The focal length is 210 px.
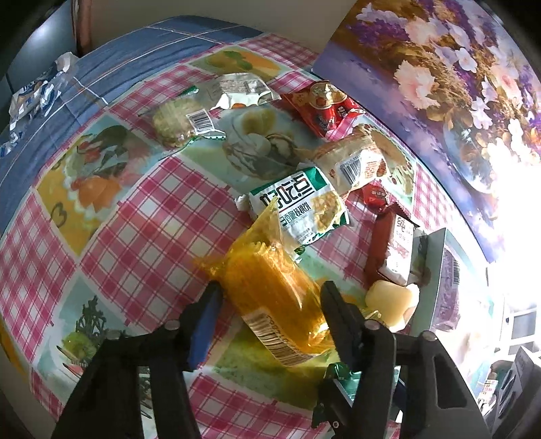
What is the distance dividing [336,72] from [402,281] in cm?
31.4

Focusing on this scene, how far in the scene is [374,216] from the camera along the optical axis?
0.646 feet

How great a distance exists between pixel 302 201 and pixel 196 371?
0.143 meters

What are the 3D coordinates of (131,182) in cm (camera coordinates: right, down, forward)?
(-11.4, -4.1, 14.0)

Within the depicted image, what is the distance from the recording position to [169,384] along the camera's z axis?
0.045 m

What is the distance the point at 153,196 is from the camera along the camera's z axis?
0.142 metres

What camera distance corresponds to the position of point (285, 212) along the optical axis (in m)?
0.139

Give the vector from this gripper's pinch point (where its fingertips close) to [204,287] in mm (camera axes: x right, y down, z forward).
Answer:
(-45, 3, 4)

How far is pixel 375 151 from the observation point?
171 mm

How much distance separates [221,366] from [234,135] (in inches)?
7.65

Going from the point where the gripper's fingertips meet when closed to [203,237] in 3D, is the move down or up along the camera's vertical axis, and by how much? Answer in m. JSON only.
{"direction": "up", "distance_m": 0.030}

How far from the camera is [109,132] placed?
0.145 m

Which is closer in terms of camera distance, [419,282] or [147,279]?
[147,279]

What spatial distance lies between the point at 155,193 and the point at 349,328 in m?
0.157

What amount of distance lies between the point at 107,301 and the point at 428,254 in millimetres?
327

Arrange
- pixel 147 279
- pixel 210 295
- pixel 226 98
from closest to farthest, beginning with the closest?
pixel 210 295
pixel 147 279
pixel 226 98

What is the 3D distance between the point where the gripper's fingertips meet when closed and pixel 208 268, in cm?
4.2

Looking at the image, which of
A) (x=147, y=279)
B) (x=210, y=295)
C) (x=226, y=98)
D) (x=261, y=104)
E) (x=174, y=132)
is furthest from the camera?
(x=261, y=104)

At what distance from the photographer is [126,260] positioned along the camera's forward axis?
12.3 cm

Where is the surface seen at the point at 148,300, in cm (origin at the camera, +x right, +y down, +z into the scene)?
(-8.3, 4.7, 12.0)

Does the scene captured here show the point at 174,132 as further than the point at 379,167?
No

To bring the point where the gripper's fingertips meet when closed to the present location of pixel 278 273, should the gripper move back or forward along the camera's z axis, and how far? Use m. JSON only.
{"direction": "back", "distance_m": 0.026}

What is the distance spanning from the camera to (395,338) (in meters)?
0.062

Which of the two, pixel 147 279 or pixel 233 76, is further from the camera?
pixel 233 76

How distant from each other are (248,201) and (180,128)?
0.089 meters

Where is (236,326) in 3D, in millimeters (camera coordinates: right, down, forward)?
(-23, 66, 132)

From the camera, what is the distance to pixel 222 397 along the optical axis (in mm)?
111
